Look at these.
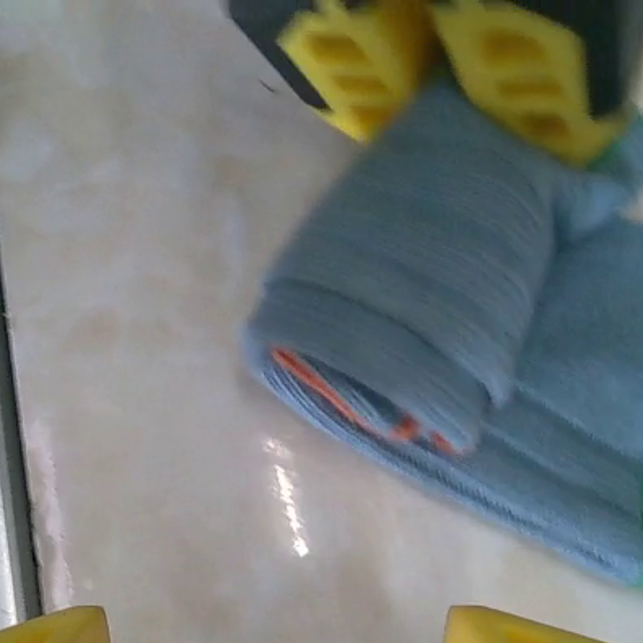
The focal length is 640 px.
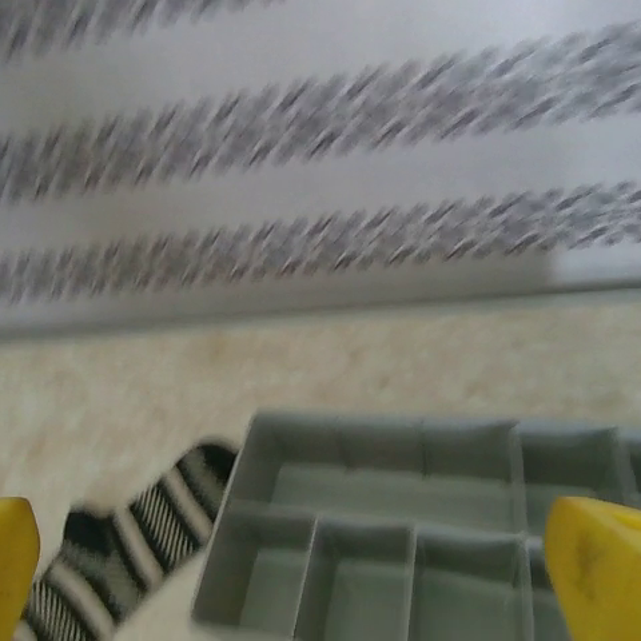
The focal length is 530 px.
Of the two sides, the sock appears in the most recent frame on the left.
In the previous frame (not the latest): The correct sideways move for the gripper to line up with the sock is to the right.
